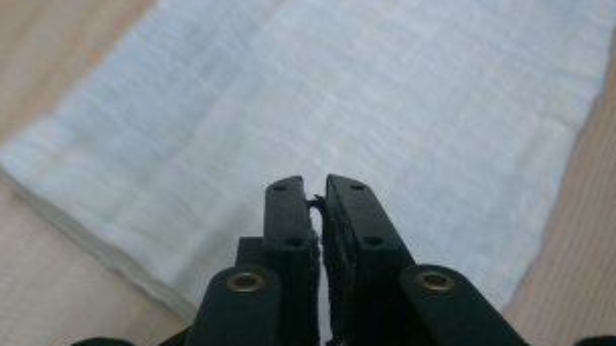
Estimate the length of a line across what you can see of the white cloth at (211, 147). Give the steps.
Physical size ≈ 19.6 cm
Edges: (1, 147), (570, 147)
Apparent size = 570 - 1 = 569 px
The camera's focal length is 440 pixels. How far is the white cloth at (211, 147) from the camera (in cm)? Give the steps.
Distance from the camera = focal length · physical size / apparent size = 440 · 19.6 / 569 = 15.2 cm
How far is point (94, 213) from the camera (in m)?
0.128
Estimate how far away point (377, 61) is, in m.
0.165
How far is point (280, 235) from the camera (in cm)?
8.6
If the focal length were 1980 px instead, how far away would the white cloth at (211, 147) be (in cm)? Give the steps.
Distance from the camera = focal length · physical size / apparent size = 1980 · 19.6 / 569 = 68.2 cm
